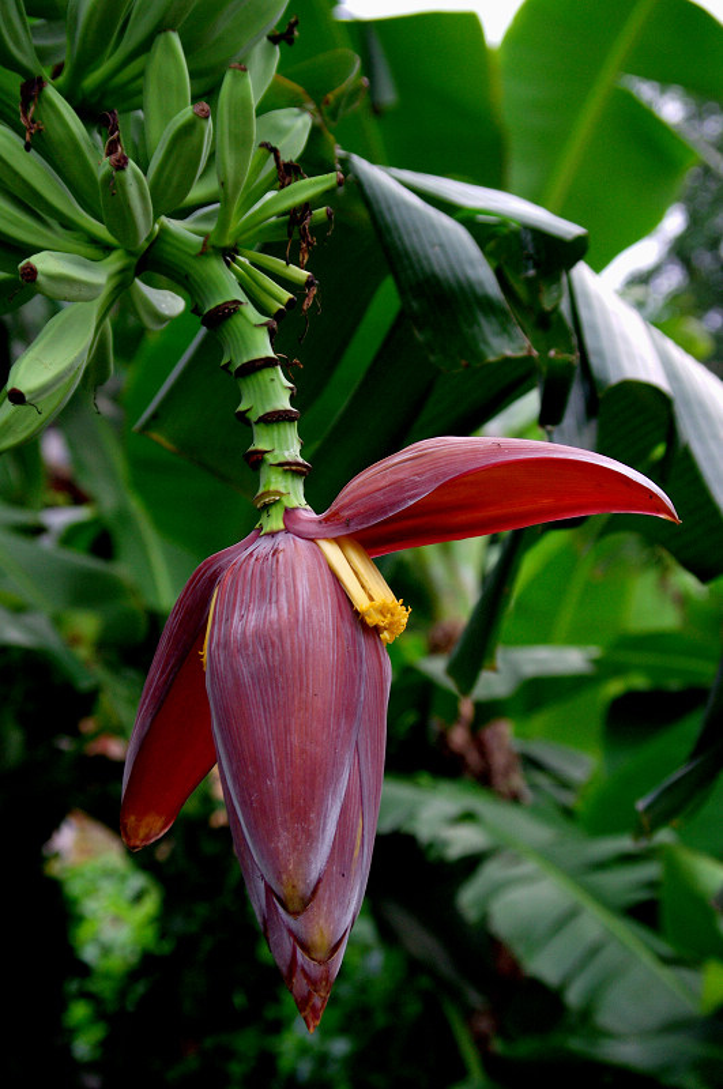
The green banana fruit at (233, 147) from the banana flower at (326, 675), distance?
about 0.300 m
Camera-to-banana flower at (326, 675) range?
about 0.537 m
how far the green flower stem at (241, 365) from the drooping leaf at (557, 903)
about 1.427 m
What's the straight distance from the spot at (571, 105) over to the curved red bract tip at (475, 492)?
about 1.530 m
